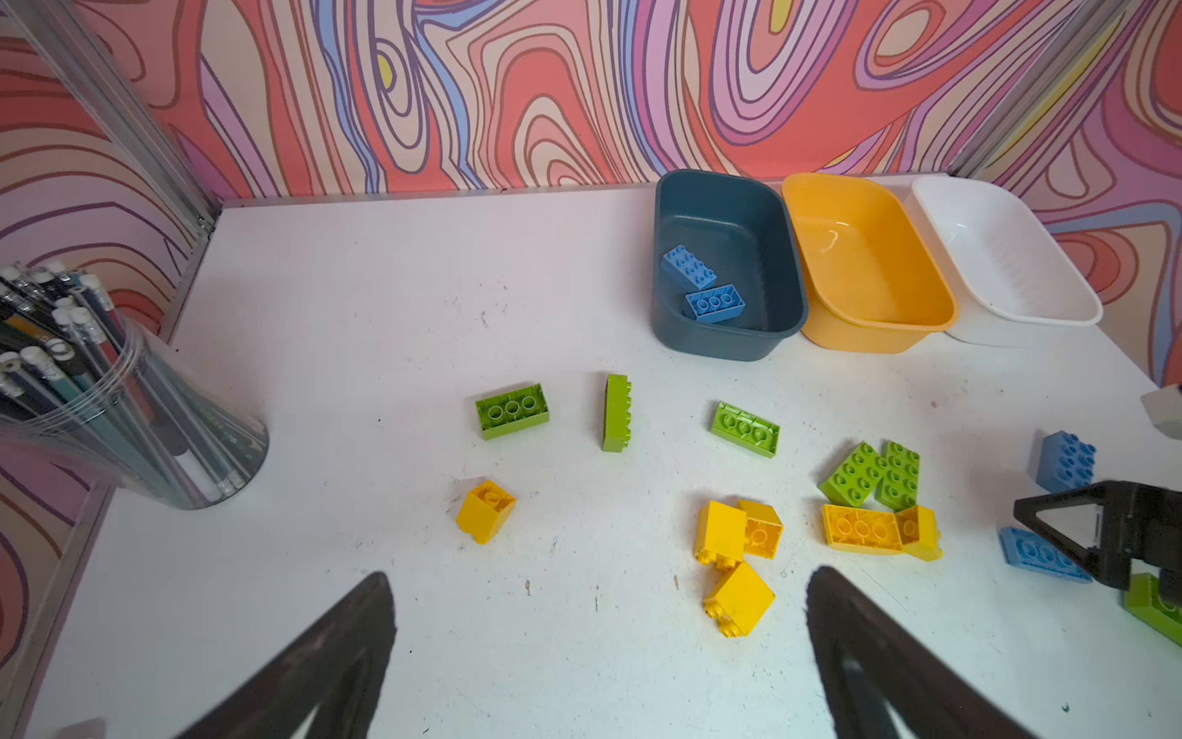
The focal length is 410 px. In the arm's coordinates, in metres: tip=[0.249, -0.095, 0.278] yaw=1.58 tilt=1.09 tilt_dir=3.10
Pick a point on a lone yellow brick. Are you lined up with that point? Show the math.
Lone yellow brick: at (487, 510)
Going straight down, the gripper lands at: (552, 657)
Gap right in the picture ≈ -0.058 m
Gap up in the picture ≈ 0.092 m
Picture right, in the arm's axes = (cos(yaw), sin(yaw)) = (cos(1.58), sin(1.58)) = (-0.009, 1.000)
Picture up, in the arm's axes = (-sin(yaw), cos(yaw)) = (-1.000, -0.009)
Move = gap right · picture right + gap up · picture up = -0.058 · (-0.009, 1.000) + 0.092 · (-1.000, -0.009) = (-0.091, -0.059) m
Target = tip + move = (0.249, -0.095) + (-0.091, -0.059) = (0.158, -0.154) m
Distance to move = √((-0.091)² + (-0.059)²) = 0.108 m
Lined up (within 0.02 m)? 0.108 ≥ 0.02, so no
